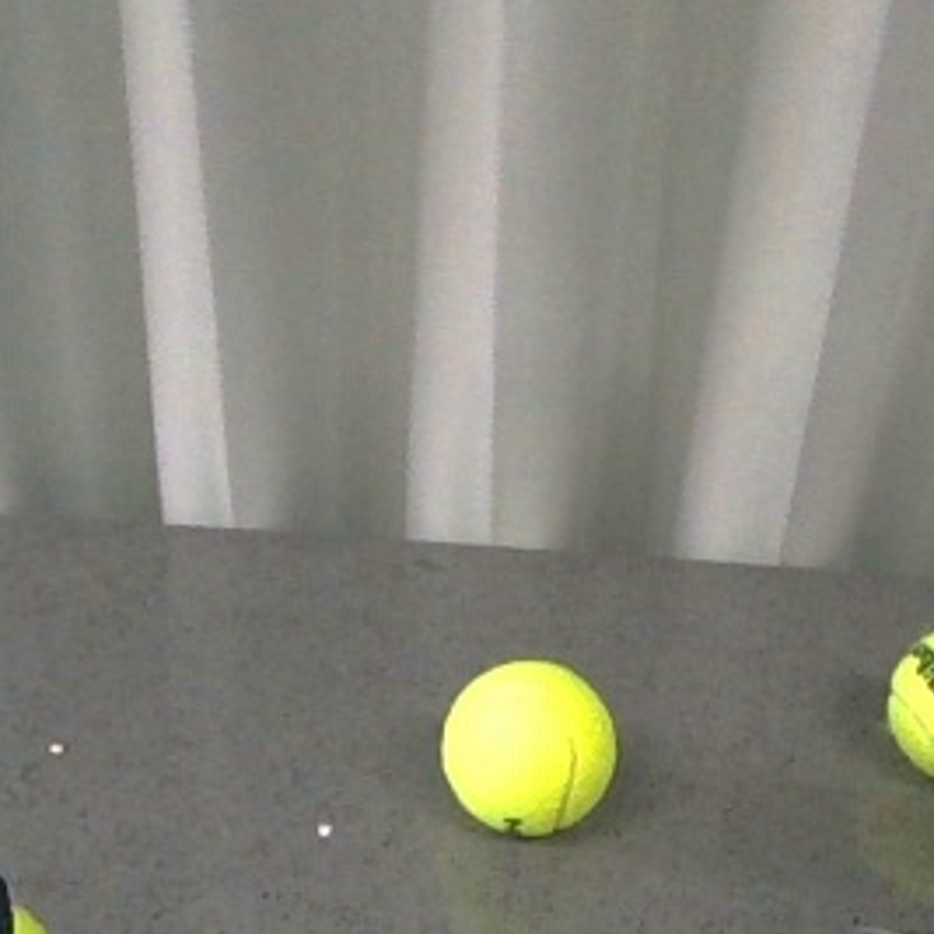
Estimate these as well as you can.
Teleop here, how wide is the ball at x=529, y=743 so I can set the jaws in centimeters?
It measures about 6.7 cm.
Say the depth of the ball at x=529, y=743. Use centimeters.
52.3 cm.
